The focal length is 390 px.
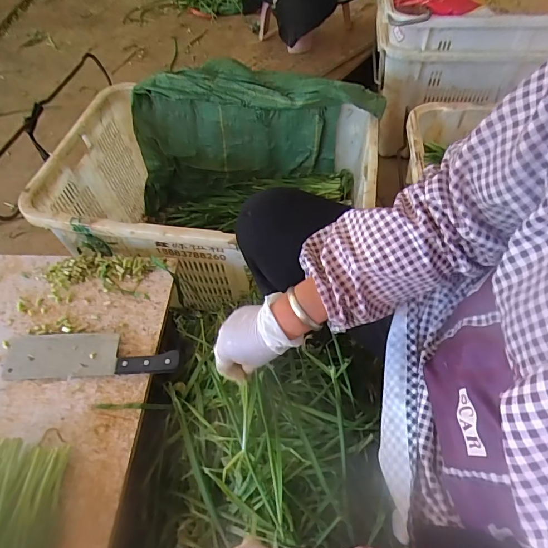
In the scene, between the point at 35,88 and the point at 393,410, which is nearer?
the point at 393,410

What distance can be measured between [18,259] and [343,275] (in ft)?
1.96

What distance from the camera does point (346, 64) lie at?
50.70 inches

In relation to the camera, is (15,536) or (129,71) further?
(129,71)

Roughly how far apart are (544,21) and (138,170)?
109.7 centimetres

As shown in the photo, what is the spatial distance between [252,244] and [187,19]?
4.857 feet

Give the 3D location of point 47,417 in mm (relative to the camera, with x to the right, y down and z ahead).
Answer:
(-317, 201, 551)

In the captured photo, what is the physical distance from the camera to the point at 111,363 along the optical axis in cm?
58.5

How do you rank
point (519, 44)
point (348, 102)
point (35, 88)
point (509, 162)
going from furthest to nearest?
1. point (35, 88)
2. point (519, 44)
3. point (348, 102)
4. point (509, 162)

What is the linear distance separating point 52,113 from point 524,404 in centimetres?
157.6

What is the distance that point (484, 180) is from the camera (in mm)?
321

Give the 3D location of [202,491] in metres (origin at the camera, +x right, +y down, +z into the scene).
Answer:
(-0.095, 0.292, 0.530)

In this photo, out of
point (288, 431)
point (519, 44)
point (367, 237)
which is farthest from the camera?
point (519, 44)

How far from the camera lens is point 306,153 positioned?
1018 mm

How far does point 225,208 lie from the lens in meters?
1.05

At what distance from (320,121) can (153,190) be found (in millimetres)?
510

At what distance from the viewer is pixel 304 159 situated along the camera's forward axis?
3.383 ft

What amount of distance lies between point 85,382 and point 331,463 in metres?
0.37

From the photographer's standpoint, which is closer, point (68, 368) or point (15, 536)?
point (15, 536)

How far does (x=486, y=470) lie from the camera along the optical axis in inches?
12.15

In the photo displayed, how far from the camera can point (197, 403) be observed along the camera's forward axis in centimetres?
58.6

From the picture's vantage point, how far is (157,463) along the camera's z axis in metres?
0.59

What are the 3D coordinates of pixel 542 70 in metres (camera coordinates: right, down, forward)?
(0.188, -0.142, 0.276)
